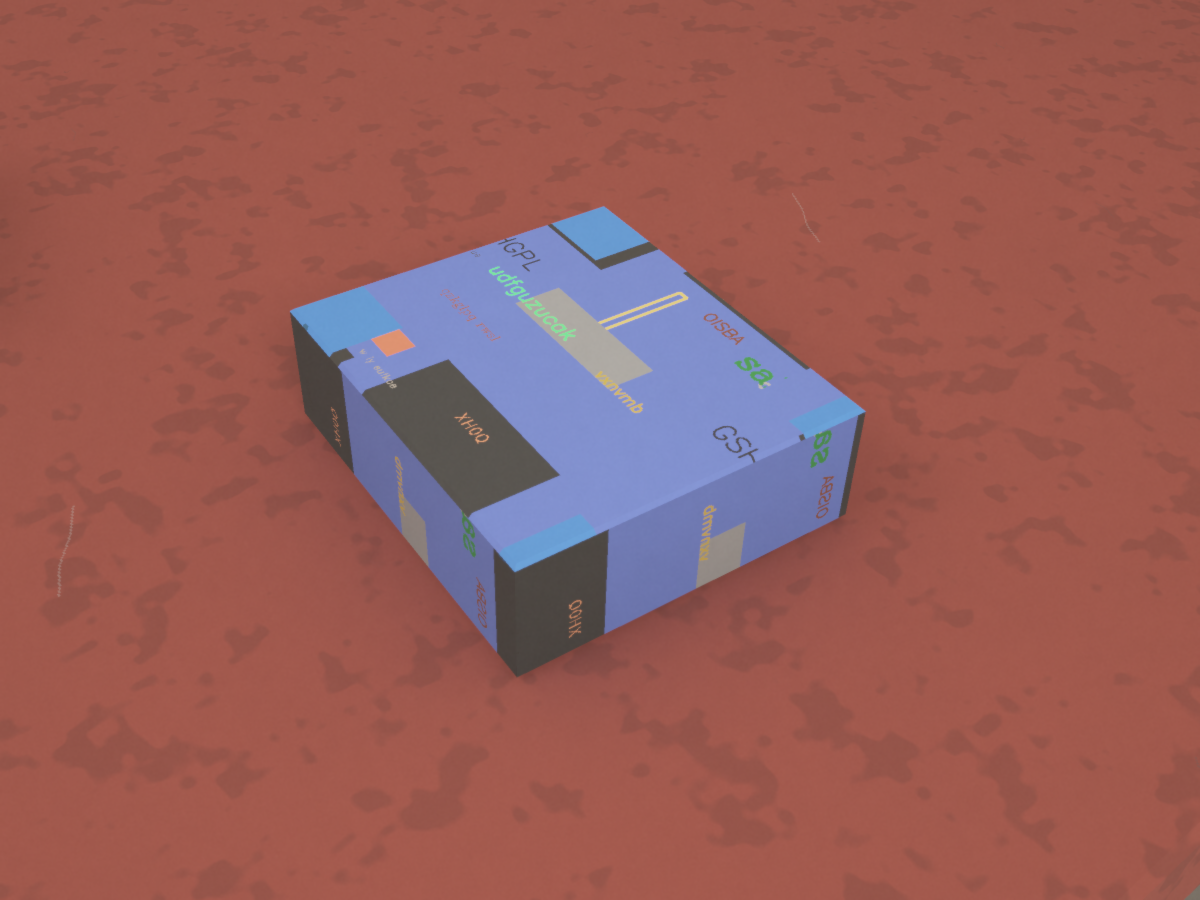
What depth would a depth sensor at the camera report for the box at (x=572, y=428)? Report lengths in inches. Roughly is fine.
I'd estimate 10 inches.
What's the depth of the spot at pixel (x=790, y=415) in this frame? Report lengths in inches. Roughly is fine.
Its depth is about 10 inches.
Measure the straight-line distance from the spot at pixel (x=499, y=484) to the spot at pixel (x=66, y=640). Report lengths in inches. Roughly is fine.
The distance is about 3 inches.
what is distance between the spot at pixel (x=730, y=738) and the spot at pixel (x=692, y=423)
Report lengths in inches. Roughly is fine.
Roughly 2 inches.
How far back from the lens is the spot at pixel (x=66, y=640)? Report lengths in inches. Roughly is fine.
Its depth is about 9 inches.
How far apart are the box at (x=572, y=428) and the spot at pixel (x=553, y=331) in real space, point to point? Report lengths in inches. Roughly is fine.
Around 1 inch.
When you look at this picture and think about how far things are from the camera, which would you say is nearer, the spot at pixel (x=730, y=738) or the spot at pixel (x=553, y=331)?
The spot at pixel (x=730, y=738) is the nearer one.
does the spot at pixel (x=499, y=484) exceed 21 inches in distance from the camera
no
